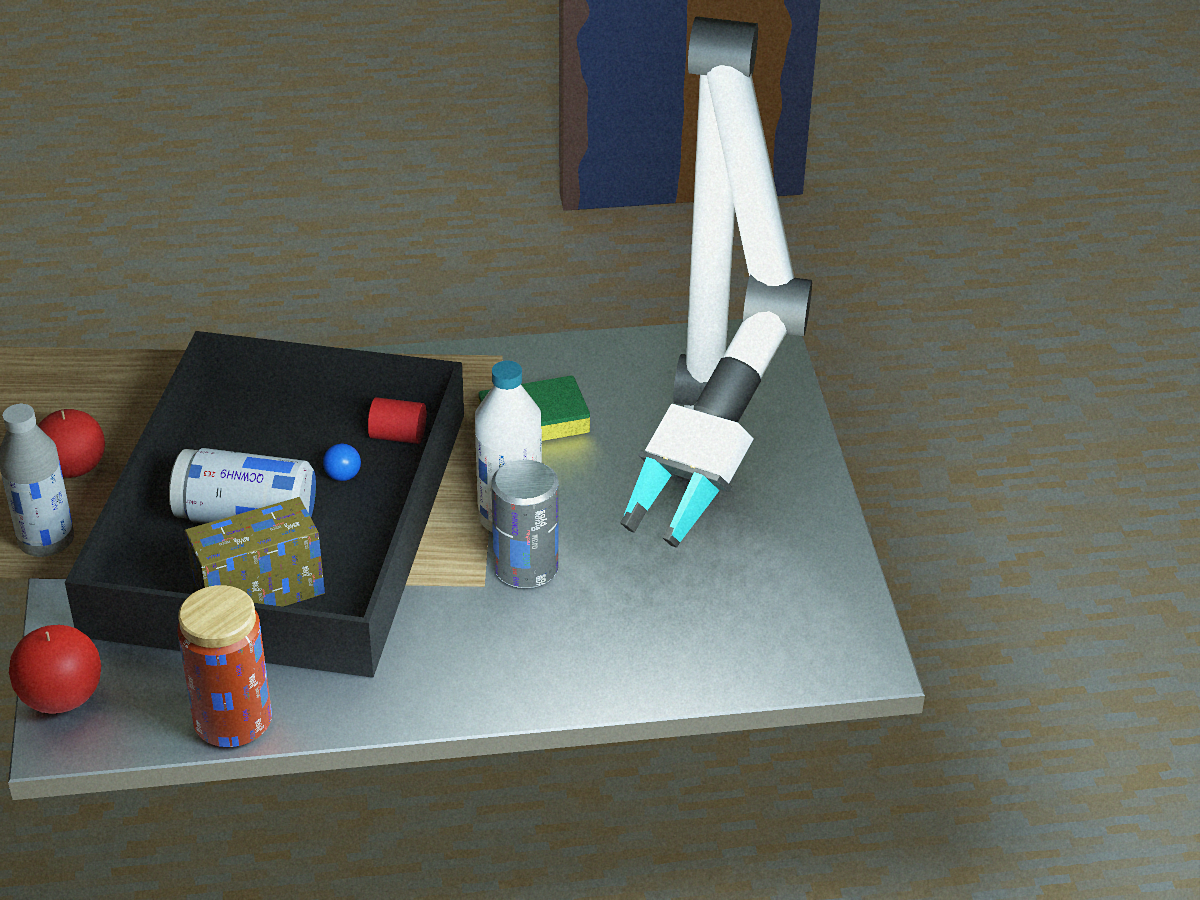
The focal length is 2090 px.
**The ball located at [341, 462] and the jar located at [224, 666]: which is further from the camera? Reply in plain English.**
Of the ball located at [341, 462] and the jar located at [224, 666], the more remote from the camera is the ball.

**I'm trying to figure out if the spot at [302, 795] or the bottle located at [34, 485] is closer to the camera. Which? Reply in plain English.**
Of the spot at [302, 795] and the bottle located at [34, 485], the one in front from the camera's view is the bottle located at [34, 485].

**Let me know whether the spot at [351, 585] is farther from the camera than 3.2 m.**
nope

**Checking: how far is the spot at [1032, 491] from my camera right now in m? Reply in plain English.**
From the lens, the spot at [1032, 491] is about 3.18 m away.

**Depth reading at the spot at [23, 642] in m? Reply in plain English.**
In this image, the depth of the spot at [23, 642] is roughly 1.95 m.

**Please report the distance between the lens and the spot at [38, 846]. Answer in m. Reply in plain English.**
The spot at [38, 846] lies at roughly 2.65 m from the camera.

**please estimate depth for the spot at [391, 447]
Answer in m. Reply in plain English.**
In camera coordinates, the spot at [391, 447] has a depth of 2.27 m.

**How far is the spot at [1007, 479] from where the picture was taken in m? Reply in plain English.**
Along the camera's viewing axis, the spot at [1007, 479] is 3.20 m out.

